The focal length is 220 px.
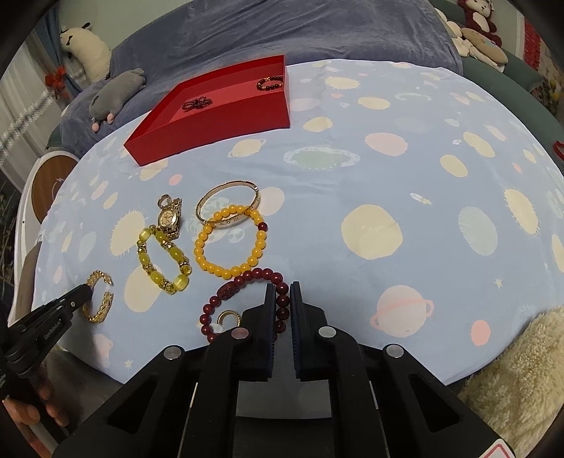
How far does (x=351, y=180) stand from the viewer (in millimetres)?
180

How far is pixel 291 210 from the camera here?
175 mm

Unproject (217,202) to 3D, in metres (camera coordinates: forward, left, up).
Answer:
(0.197, 0.062, 0.033)

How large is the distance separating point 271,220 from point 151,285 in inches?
4.79

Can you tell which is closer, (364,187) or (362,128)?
(364,187)

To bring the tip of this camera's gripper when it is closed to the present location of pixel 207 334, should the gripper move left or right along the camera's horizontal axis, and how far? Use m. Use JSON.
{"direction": "left", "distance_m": 0.053}

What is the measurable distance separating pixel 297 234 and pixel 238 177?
9.1cm

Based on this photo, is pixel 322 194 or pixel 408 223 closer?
pixel 408 223

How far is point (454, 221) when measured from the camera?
14.0 centimetres

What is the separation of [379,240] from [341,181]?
0.208 ft

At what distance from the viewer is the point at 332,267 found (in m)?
0.145

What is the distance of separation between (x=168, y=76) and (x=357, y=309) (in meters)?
1.445

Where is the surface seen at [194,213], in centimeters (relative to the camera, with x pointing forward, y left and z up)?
(19.6, 8.5, 2.3)

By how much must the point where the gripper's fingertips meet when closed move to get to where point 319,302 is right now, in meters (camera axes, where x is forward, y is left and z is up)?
(0.005, -0.022, -0.005)

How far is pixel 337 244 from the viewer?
15.2 centimetres

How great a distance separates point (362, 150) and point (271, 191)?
10.1 centimetres

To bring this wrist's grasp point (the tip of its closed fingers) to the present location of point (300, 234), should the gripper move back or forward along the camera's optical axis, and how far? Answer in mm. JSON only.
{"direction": "forward", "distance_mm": 33}

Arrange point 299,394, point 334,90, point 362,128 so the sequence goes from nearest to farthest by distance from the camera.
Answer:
point 299,394, point 362,128, point 334,90

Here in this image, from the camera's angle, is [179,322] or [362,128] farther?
[362,128]

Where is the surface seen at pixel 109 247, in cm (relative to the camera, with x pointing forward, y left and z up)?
(20.2, 20.9, -1.2)

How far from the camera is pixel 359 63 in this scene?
1.179 feet

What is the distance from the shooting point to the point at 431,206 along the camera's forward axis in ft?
0.496

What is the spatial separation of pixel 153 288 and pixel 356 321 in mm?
164

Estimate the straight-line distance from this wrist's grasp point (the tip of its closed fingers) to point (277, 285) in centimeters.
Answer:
1.3

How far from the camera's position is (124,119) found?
0.769 m

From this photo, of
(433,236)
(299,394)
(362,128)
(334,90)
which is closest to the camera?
(299,394)

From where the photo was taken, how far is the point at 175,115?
354mm
